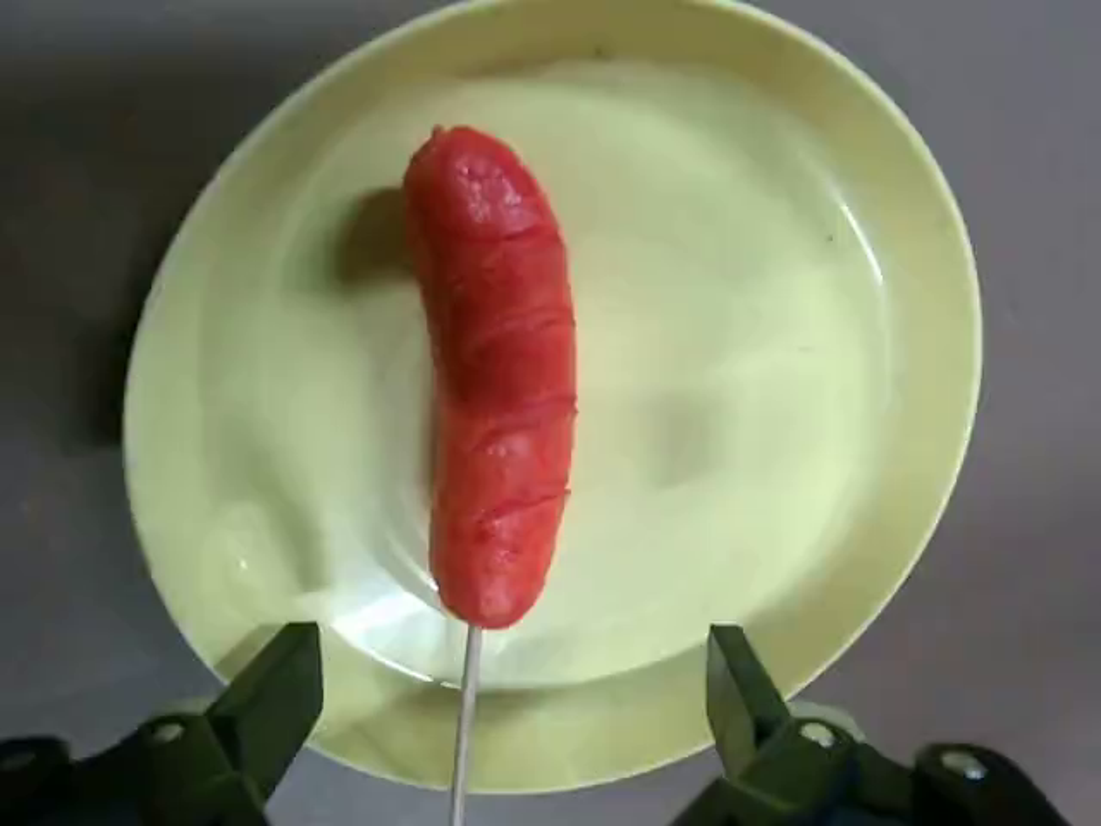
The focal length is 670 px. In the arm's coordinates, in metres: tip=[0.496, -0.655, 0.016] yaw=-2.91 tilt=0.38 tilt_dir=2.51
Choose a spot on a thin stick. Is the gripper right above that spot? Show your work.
Thin stick: at (468, 723)
Spot straight below the gripper: (505, 593)
Gap right in the image ≈ -0.013 m
Gap up in the image ≈ -0.020 m
Image right, in the arm's axes = (cos(yaw), sin(yaw)) = (cos(-2.91), sin(-2.91)) = (-0.973, -0.230)
Image up, in the arm's axes = (-sin(yaw), cos(yaw)) = (0.230, -0.973)
Move = gap right × image right + gap up × image up = -0.013 × (-0.973, -0.230) + (-0.020) × (0.230, -0.973) = (0.008, 0.022) m
Goal = tip + move = (0.496, -0.655) + (0.008, 0.022) = (0.504, -0.633) m
Distance to move = √(0.008² + 0.022²) = 0.023 m
Lined up (within 0.02 m)? 0.023 ≥ 0.02, so no
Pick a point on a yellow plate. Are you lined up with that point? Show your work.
Yellow plate: at (723, 379)
Spot straight below the gripper: (505, 593)
Gap right in the image ≈ 0.055 m
Gap up in the image ≈ 0.053 m
Image right, in the arm's axes = (cos(yaw), sin(yaw)) = (cos(-2.91), sin(-2.91)) = (-0.973, -0.230)
Image up, in the arm's axes = (-sin(yaw), cos(yaw)) = (0.230, -0.973)
Move = gap right × image right + gap up × image up = 0.055 × (-0.973, -0.230) + 0.053 × (0.230, -0.973) = (-0.041, -0.064) m
Goal = tip + move = (0.496, -0.655) + (-0.041, -0.064) = (0.455, -0.719) m
Distance to move = √((-0.041)² + (-0.064)²) = 0.076 m
Lined up (within 0.02 m)? 0.076 ≥ 0.02, so no
